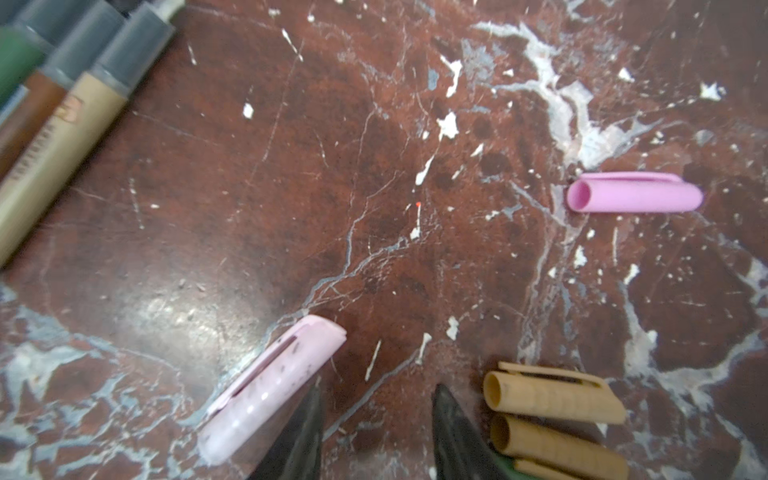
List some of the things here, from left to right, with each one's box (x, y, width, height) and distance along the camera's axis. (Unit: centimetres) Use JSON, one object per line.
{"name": "light pink pen cap", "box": [198, 315, 148, 150], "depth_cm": 9.5}
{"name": "tan pen cap", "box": [483, 362, 143, 62], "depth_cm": 10.7}
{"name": "tan pen cap", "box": [490, 414, 139, 66], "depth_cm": 10.3}
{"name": "light pink pen cap", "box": [566, 172, 138, 41], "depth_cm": 11.6}

